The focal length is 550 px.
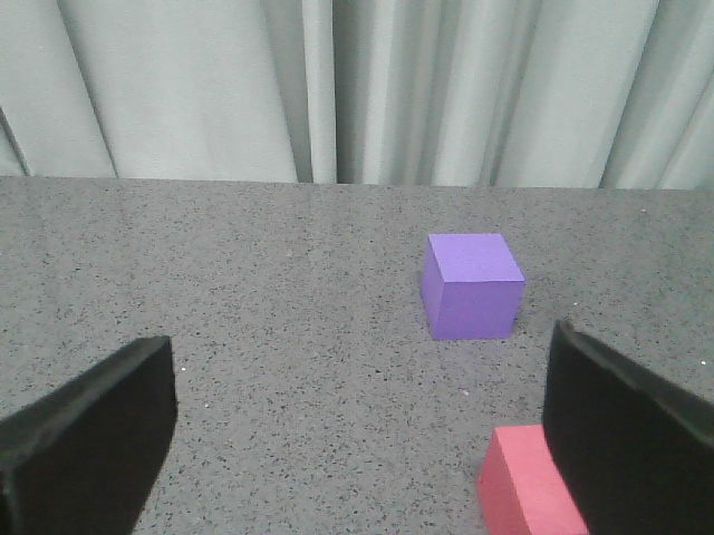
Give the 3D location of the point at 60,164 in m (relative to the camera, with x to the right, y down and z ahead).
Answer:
(-0.316, -0.083, 0.587)

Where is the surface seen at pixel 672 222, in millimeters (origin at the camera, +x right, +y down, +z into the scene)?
(332, -22, 584)

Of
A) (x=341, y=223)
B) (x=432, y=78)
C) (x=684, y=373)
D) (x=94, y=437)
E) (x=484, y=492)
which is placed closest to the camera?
(x=94, y=437)

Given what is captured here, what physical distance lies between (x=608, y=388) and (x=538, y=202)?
21.61 inches

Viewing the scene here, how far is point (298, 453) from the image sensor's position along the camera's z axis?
0.344 m

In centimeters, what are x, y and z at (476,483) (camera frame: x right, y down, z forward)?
(7.1, 14.3, 32.9)

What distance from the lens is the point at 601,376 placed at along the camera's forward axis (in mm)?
85

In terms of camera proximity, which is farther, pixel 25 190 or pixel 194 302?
pixel 25 190

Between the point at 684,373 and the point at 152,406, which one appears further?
the point at 684,373

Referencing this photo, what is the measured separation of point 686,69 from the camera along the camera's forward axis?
559 millimetres

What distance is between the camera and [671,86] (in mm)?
573

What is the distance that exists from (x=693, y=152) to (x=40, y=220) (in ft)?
2.265

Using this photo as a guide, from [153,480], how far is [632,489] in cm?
7.3

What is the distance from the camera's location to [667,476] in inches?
2.82

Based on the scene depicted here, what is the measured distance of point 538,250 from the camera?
533 mm

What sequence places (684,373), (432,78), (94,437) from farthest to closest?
(432,78) → (684,373) → (94,437)

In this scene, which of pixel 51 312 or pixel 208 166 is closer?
pixel 51 312

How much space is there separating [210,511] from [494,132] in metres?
0.489

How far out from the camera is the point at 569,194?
0.621m

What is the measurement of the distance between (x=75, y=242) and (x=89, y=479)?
0.491m

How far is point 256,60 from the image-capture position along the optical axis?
21.20 inches

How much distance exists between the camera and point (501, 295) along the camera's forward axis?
404mm
